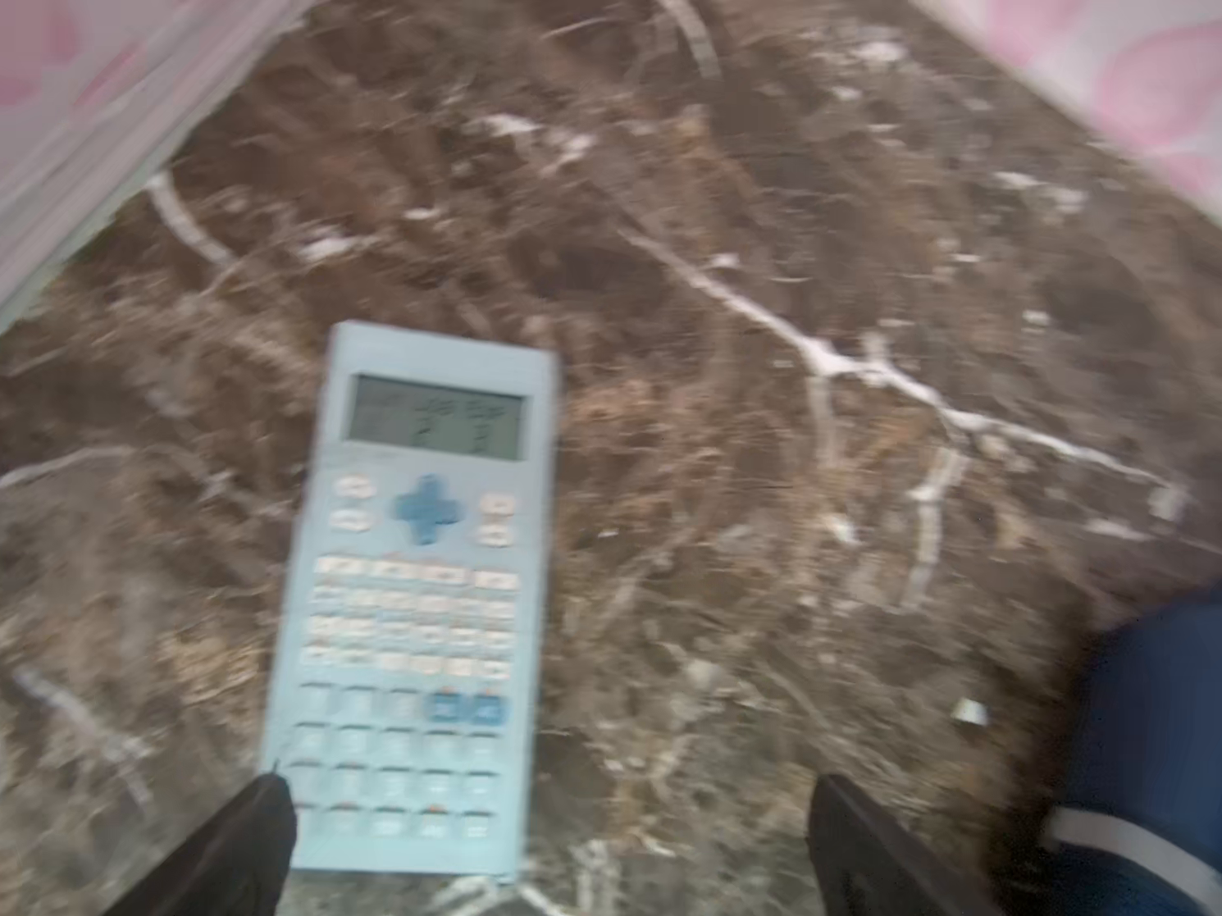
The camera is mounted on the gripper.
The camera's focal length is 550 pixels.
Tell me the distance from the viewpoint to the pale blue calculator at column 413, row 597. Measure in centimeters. about 17.7cm
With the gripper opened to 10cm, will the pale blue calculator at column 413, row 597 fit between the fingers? yes
